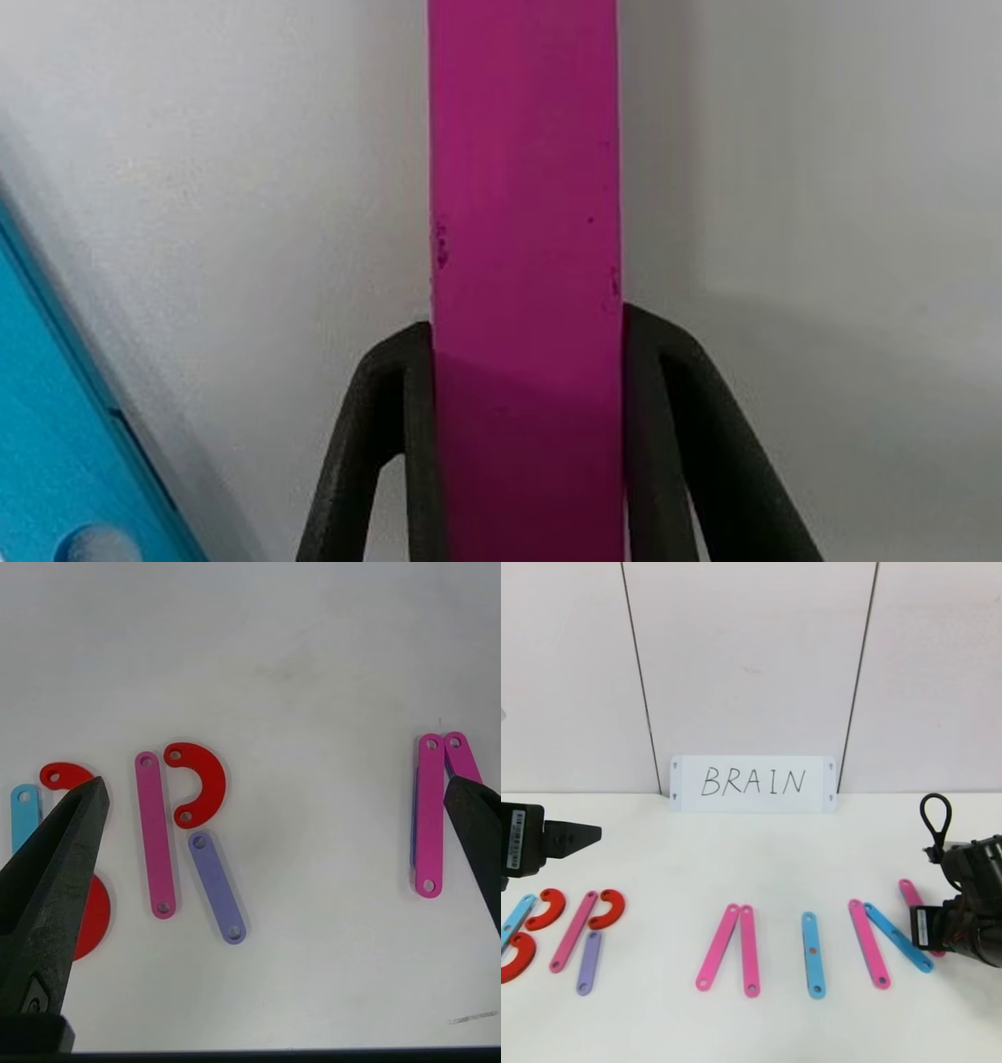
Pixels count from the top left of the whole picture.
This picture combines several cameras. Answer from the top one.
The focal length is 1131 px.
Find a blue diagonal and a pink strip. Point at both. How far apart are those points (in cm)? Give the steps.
Blue diagonal: at (16, 460), depth ≈ 12.4 cm
Pink strip: at (524, 112), depth ≈ 11.3 cm
Offset across the image ≈ 6.6 cm
Depth offset = 12.4 − 11.3 = 1.1 cm
Total distance = √(offset across the image² + depth offset²) = √(6.6² + 1.1²) = 6.7 cm
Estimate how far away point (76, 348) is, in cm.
12.8
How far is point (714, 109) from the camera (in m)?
0.127
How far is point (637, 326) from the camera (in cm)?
12.0
